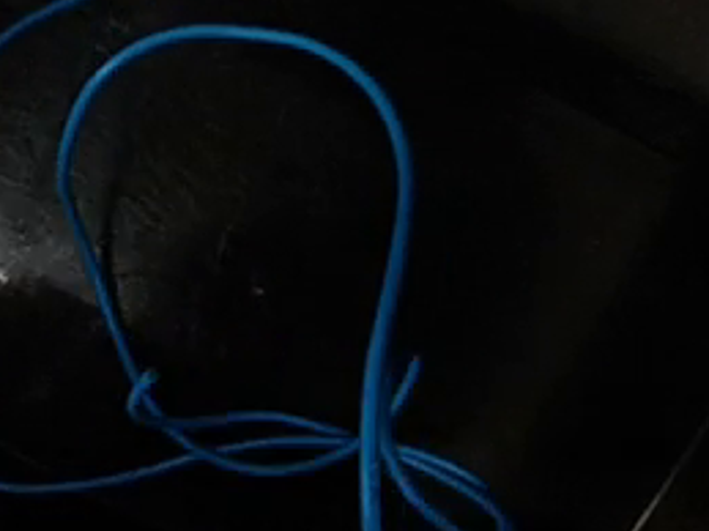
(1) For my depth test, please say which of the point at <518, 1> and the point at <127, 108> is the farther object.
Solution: the point at <127, 108>
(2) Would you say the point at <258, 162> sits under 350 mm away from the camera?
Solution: yes
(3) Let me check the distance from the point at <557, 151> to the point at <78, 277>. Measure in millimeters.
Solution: 80 mm
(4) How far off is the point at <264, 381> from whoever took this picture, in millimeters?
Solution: 153 mm
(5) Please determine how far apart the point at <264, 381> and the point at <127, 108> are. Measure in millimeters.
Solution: 49 mm
